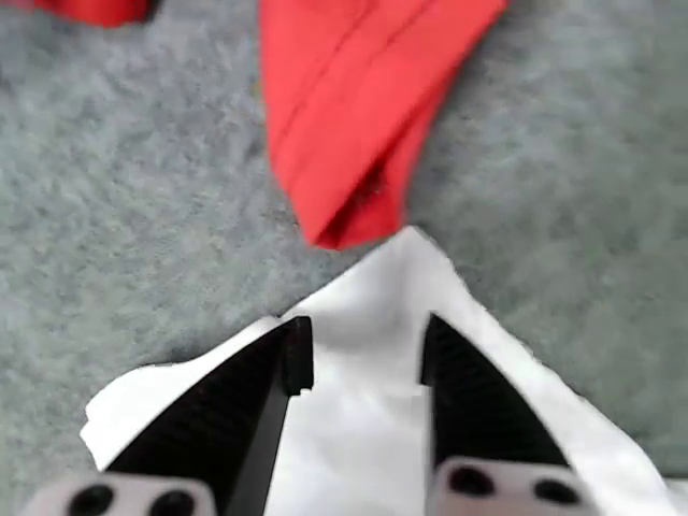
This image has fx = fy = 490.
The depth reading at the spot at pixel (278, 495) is 7.9 in.
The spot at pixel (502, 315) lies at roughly 5.8 in from the camera.
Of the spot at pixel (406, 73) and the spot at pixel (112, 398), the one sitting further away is the spot at pixel (112, 398).
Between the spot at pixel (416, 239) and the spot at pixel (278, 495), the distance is 5.1 in.
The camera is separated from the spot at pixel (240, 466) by 3.2 in.
